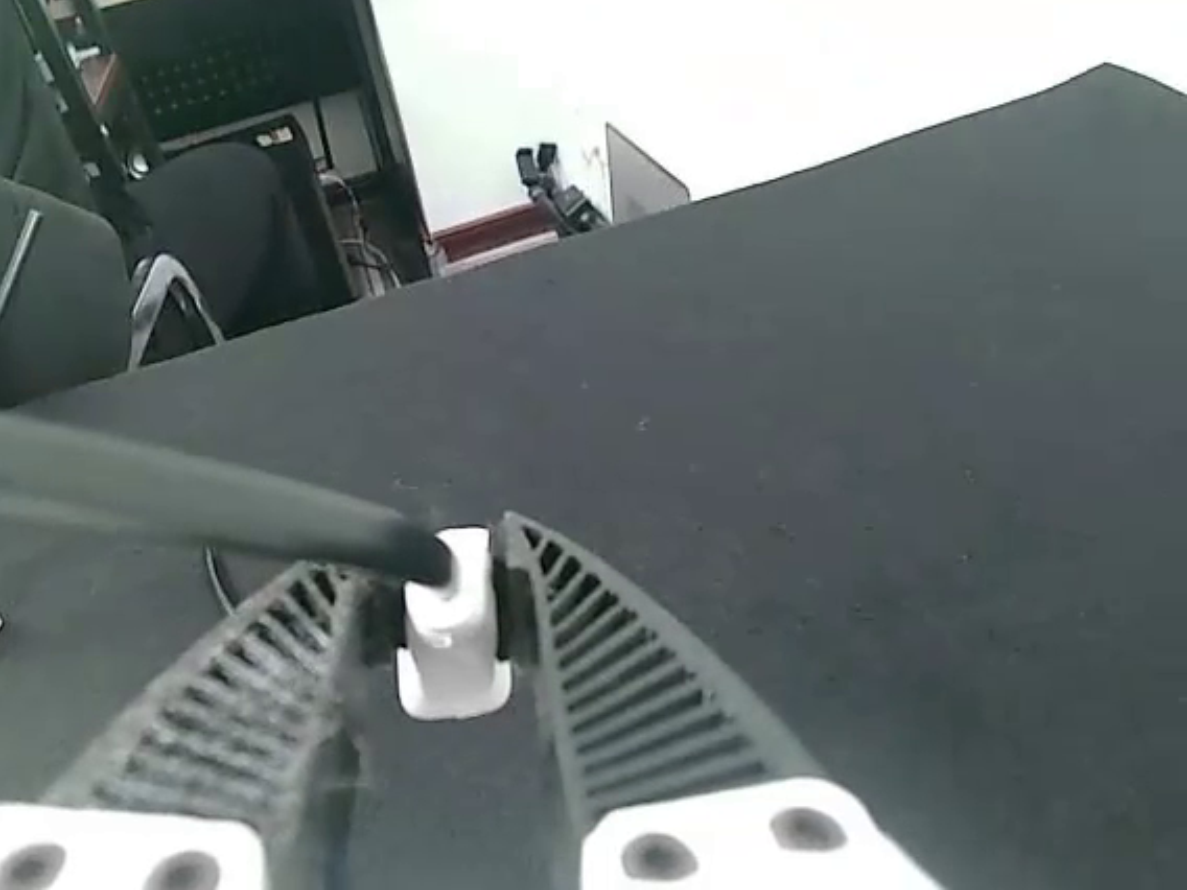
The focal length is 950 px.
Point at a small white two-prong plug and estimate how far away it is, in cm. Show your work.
Pixel: (452, 667)
Edge pixels: (455, 529), (455, 719)
Span in pixels = 719 − 529 = 190 px
Physical span ≈ 2.5 cm
Depth = focal length × physical span / span in pixels = 950 × 2.5 / 190 = 12.5 cm
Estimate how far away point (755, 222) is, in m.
0.44
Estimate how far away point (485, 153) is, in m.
1.69
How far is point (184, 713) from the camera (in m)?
0.09
